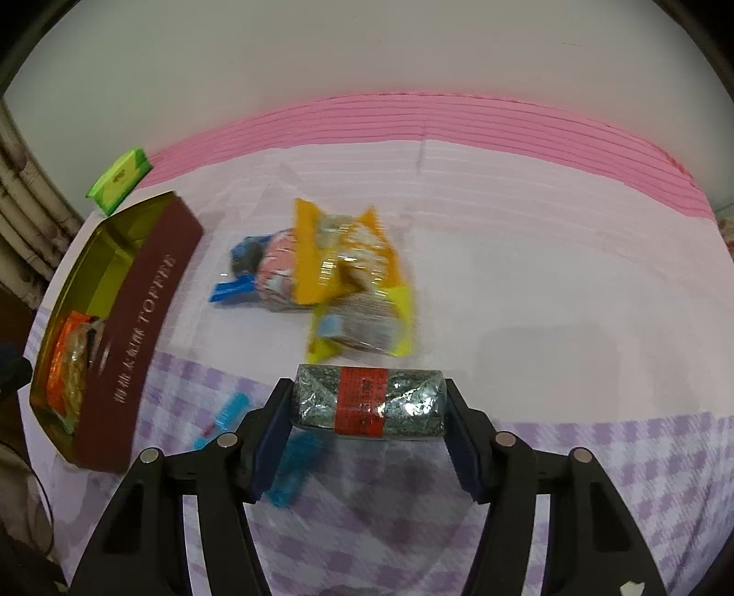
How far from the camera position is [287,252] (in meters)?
0.158

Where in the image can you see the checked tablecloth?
(638, 474)

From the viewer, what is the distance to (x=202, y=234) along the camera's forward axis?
0.224 meters

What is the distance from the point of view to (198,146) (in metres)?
0.353

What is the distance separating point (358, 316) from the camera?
13.3cm

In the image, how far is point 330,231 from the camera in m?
0.144

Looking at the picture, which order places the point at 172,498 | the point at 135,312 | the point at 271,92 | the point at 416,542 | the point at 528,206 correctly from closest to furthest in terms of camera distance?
the point at 172,498 < the point at 416,542 < the point at 135,312 < the point at 528,206 < the point at 271,92

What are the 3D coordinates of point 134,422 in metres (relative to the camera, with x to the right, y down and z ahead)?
(-0.168, 0.080, 0.145)

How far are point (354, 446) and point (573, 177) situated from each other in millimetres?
285

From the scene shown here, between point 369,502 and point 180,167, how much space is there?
480mm

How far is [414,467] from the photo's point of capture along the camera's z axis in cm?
11.7

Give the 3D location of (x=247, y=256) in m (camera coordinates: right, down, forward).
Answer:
(-0.076, -0.037, 0.170)

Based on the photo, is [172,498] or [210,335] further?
[210,335]

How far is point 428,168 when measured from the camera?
21.2cm

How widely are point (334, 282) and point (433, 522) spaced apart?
0.126m

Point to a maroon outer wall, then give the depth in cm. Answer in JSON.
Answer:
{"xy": [138, 330], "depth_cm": 15.7}

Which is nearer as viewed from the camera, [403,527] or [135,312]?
[403,527]

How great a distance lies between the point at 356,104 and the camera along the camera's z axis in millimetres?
299

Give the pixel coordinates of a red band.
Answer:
(367, 401)

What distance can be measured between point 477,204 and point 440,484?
18.2 centimetres
